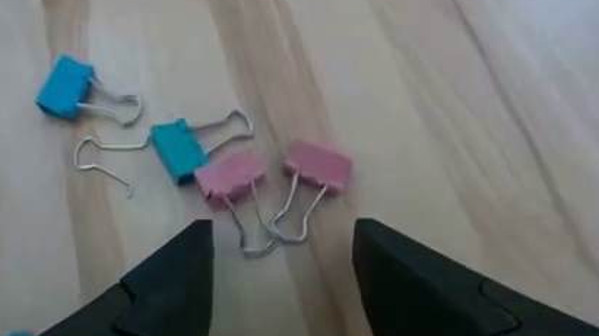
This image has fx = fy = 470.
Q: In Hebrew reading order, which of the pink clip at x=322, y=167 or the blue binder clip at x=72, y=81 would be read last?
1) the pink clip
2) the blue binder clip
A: 2
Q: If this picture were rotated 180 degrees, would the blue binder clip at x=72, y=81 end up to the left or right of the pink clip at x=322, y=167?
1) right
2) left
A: 1
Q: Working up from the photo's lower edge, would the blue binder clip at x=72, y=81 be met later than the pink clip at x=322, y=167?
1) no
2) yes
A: 2
